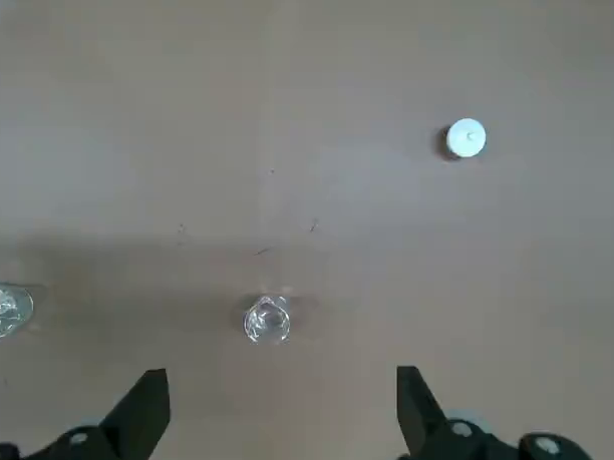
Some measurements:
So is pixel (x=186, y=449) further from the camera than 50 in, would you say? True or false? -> False.
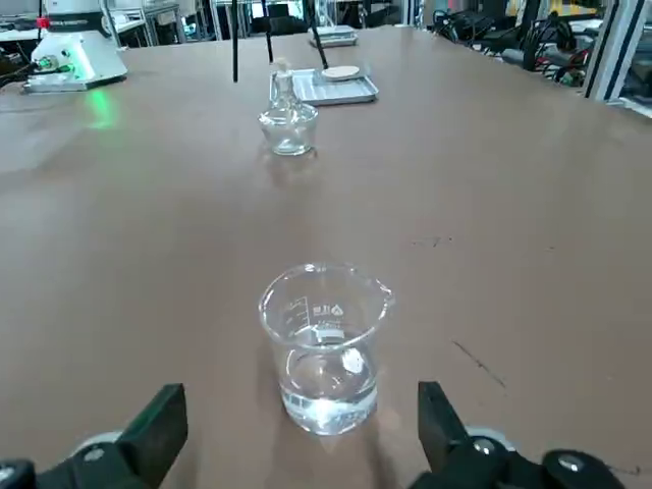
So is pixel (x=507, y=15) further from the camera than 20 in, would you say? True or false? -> True.
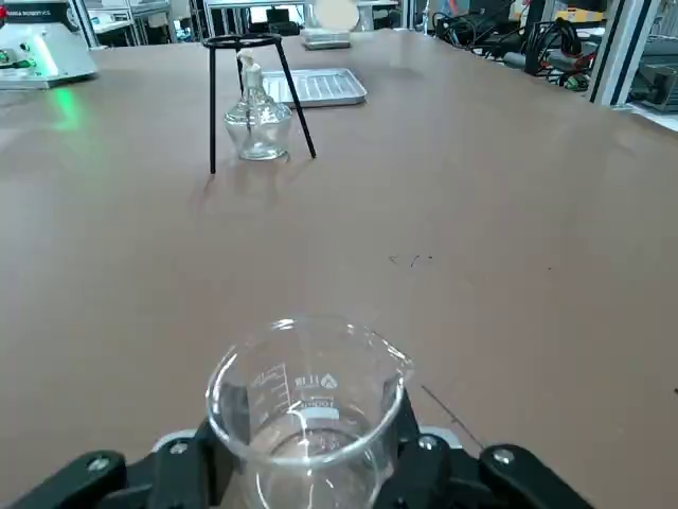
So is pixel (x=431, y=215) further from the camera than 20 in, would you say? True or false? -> False.
